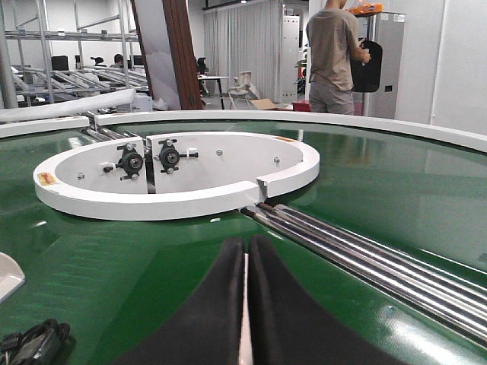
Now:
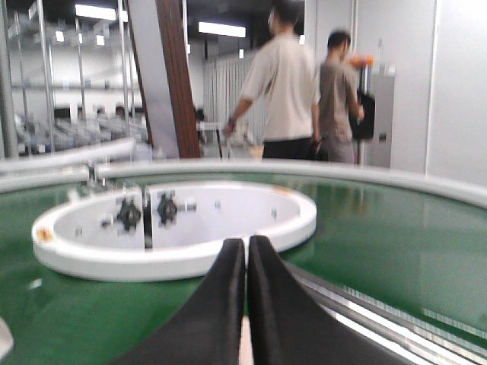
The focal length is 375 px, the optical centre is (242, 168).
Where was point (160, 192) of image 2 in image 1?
[162, 139]
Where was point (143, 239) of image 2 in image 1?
[146, 184]
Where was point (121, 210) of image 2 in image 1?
[123, 156]
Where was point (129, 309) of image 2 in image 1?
[134, 247]
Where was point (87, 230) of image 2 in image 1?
[89, 174]
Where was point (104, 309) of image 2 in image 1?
[109, 247]
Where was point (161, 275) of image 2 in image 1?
[164, 216]
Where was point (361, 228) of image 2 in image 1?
[363, 174]
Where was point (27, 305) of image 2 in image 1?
[32, 243]
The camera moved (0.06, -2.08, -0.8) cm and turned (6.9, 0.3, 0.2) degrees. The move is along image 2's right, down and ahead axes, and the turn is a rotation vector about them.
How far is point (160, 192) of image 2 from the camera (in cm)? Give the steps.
In image 1: (162, 139)
Lens distortion: small
With the camera's turn undone = (162, 139) rotated by (-6.9, -0.3, -0.2) degrees = (160, 185)
Disparity in y = 185 - 192 = -7 px, too small to triangulate
Estimated depth ≈ 112.6 cm
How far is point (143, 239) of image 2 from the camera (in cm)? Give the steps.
In image 1: (146, 184)
Lens distortion: small
With the camera's turn undone = (146, 184) rotated by (-6.9, -0.3, -0.2) degrees = (143, 230)
Disparity in y = 230 - 239 = -9 px, too small to triangulate
Estimated depth ≈ 110.0 cm
